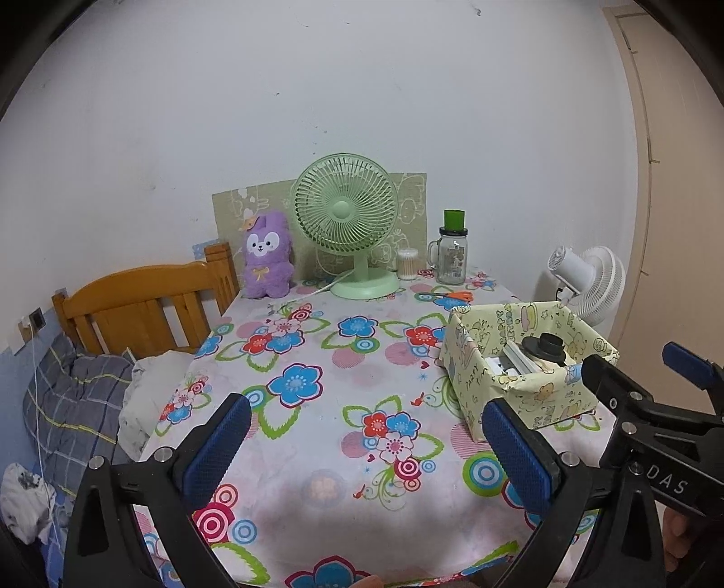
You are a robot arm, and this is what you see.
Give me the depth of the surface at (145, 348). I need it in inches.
About 30.6 inches.

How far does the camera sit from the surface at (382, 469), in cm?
About 26.3 centimetres.

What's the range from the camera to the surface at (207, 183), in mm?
About 624 millimetres.

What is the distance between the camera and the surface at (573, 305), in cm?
About 72.2 centimetres.

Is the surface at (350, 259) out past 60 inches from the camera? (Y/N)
N.

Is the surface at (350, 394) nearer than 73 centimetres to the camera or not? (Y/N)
Y.

